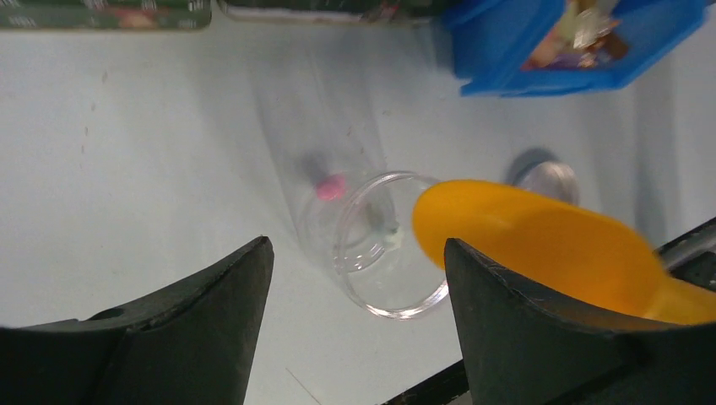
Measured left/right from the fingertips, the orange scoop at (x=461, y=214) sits 5cm to the right.
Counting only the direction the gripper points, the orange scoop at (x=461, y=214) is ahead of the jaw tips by 3cm.
